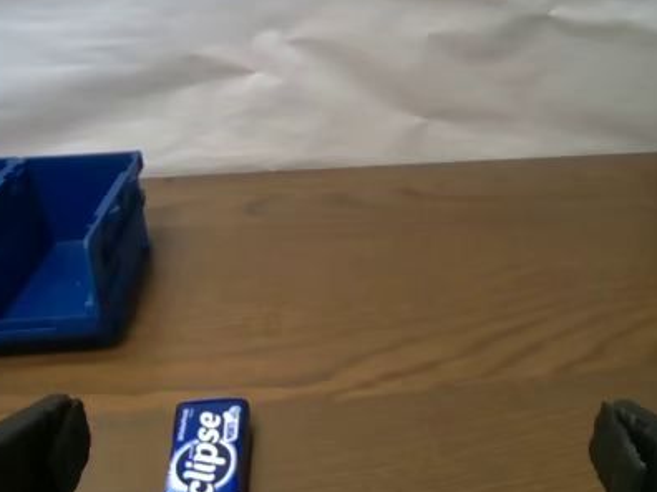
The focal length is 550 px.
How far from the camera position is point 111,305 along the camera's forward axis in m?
0.367

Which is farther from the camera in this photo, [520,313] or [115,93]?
[115,93]

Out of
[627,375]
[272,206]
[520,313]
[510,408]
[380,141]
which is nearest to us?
[510,408]

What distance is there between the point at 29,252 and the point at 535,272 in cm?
41.0

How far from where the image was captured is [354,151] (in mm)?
621

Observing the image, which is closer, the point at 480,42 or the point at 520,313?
the point at 520,313

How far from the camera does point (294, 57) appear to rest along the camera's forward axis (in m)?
0.556

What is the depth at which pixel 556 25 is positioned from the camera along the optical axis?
1.858 ft

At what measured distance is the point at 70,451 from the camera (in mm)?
94

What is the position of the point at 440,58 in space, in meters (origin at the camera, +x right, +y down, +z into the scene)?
(0.121, -0.202, 0.576)

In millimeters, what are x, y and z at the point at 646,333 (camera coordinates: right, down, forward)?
(223, 62, 374)

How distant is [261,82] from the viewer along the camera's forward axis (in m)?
0.565

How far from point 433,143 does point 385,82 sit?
0.317ft

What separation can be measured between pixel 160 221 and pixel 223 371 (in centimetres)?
22.4

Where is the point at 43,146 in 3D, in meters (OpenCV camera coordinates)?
(-0.297, -0.104, 0.573)

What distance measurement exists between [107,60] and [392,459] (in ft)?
1.505

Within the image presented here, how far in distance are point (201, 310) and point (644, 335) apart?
0.316m

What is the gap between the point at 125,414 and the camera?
1.052 feet

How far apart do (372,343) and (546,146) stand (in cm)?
41.1

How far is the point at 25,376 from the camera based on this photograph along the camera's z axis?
0.349 metres

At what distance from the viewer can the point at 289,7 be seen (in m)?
0.530

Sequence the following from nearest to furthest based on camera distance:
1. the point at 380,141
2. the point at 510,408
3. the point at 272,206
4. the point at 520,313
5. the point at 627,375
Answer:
the point at 510,408, the point at 627,375, the point at 520,313, the point at 272,206, the point at 380,141

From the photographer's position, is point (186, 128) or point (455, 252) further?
point (186, 128)
